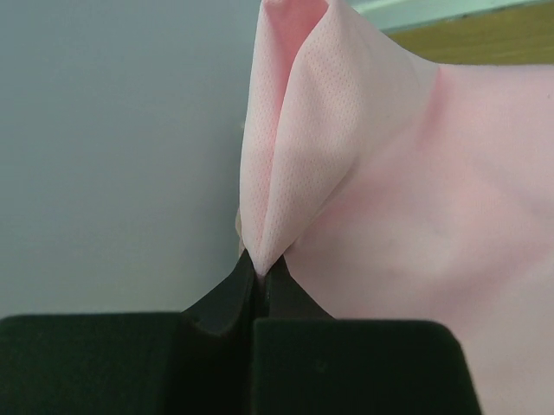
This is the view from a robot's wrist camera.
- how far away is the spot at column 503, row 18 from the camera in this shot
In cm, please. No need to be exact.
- It's 23 centimetres away.
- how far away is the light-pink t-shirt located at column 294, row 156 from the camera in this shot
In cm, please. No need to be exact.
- It's 11 centimetres away.
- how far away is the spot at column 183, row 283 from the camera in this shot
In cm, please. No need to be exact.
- It's 30 centimetres away.
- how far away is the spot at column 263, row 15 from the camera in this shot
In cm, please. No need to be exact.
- It's 12 centimetres away.
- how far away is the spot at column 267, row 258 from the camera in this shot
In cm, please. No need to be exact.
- It's 11 centimetres away.
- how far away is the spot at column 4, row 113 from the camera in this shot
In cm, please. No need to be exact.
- It's 19 centimetres away.
